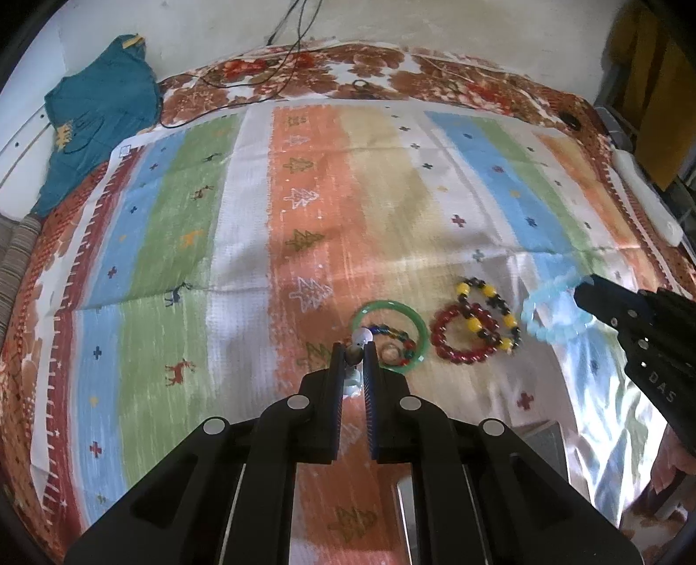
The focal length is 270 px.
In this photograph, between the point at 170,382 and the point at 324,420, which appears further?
the point at 170,382

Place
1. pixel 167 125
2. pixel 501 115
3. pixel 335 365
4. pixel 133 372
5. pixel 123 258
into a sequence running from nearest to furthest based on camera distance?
1. pixel 335 365
2. pixel 133 372
3. pixel 123 258
4. pixel 167 125
5. pixel 501 115

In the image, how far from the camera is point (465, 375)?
227mm

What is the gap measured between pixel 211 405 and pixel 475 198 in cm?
40.2

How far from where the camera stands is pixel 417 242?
0.961 feet

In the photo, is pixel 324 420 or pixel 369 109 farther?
pixel 369 109

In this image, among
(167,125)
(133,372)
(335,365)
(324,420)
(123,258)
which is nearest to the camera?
(324,420)

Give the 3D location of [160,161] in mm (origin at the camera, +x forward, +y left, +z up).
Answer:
(369, 344, 222)

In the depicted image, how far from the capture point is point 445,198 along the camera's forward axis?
33.3 cm

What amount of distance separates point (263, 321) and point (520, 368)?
26.1 cm

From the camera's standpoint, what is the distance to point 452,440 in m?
0.060

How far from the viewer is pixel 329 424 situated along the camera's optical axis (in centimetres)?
7.1

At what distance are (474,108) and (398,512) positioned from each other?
0.780 metres

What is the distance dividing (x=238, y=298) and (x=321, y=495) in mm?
195

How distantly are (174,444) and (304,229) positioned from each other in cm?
26.3

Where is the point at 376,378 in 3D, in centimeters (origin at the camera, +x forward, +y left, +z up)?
(8.9, -1.0, -3.3)

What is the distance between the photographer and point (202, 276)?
257 mm

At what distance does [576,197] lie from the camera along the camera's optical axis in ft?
1.298

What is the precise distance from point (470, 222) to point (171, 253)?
0.371 m

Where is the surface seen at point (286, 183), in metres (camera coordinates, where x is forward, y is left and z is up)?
(0.332, 0.081, 0.130)

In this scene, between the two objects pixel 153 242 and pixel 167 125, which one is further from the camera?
pixel 167 125

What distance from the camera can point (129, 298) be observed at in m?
0.239

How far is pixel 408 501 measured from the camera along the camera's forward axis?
0.120 m
